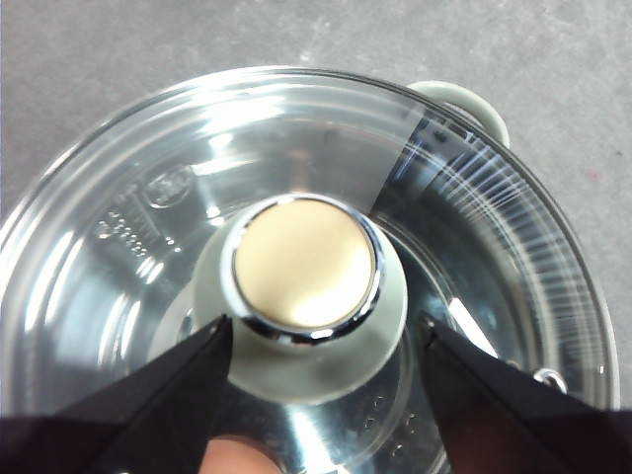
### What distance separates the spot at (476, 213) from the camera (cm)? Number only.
21.8

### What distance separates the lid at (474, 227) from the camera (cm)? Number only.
22.0

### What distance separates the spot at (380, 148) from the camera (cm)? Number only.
22.8

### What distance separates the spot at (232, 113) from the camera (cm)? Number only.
21.8

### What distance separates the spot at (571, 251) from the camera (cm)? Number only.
19.2

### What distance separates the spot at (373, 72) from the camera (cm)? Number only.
40.3

